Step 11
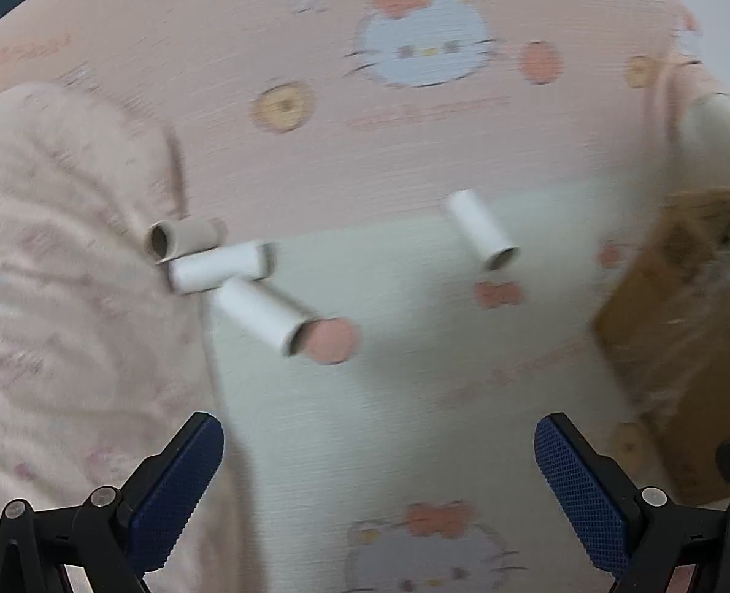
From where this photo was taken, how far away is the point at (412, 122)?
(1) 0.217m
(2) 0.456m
(2)
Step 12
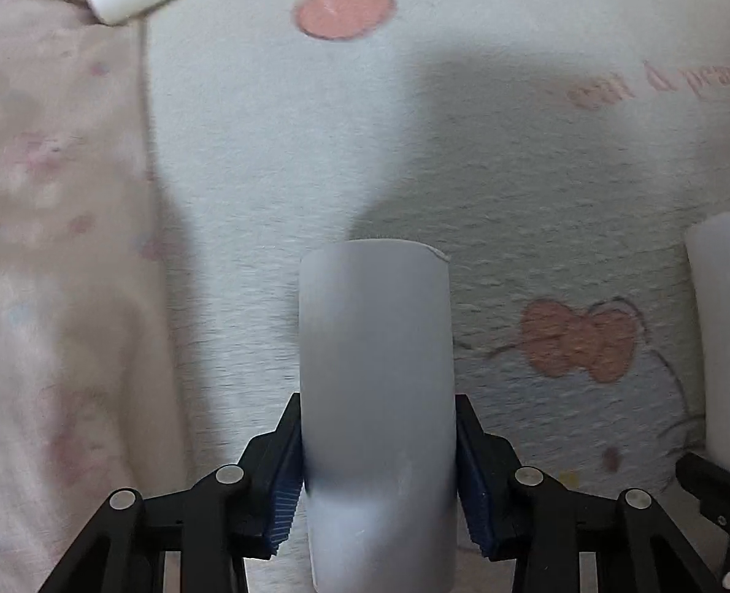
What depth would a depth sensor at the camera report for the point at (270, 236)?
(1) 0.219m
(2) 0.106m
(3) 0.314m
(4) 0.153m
(4)
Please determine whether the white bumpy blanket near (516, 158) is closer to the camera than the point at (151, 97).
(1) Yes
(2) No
(1)
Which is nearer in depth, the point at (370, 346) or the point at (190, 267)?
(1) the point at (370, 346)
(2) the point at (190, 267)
(1)
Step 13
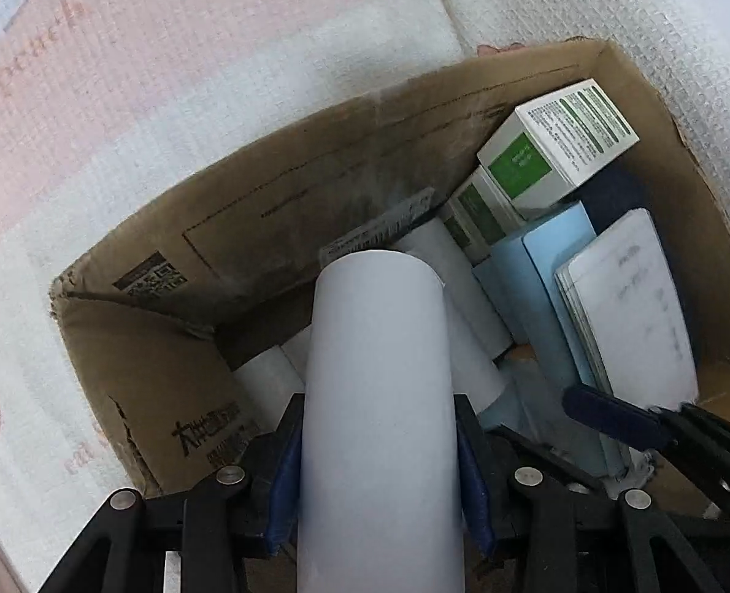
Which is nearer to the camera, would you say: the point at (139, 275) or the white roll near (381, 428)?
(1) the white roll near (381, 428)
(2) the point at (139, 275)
(1)
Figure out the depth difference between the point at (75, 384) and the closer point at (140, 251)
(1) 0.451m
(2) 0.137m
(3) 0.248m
(2)
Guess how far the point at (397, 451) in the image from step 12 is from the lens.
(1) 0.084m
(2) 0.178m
(1)
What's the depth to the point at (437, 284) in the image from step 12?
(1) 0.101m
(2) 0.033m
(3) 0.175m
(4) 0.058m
(1)
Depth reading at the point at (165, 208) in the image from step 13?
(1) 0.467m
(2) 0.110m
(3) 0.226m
(2)
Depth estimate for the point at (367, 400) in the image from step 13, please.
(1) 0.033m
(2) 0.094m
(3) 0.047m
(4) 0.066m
(2)
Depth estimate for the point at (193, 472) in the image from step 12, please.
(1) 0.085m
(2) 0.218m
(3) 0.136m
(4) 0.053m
(3)
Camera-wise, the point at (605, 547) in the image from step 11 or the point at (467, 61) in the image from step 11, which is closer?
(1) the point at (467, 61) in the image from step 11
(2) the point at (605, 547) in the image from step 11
(2)
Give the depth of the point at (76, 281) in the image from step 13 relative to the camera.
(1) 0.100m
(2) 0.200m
(1)
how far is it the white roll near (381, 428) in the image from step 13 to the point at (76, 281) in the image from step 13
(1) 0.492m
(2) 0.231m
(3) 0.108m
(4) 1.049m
(3)
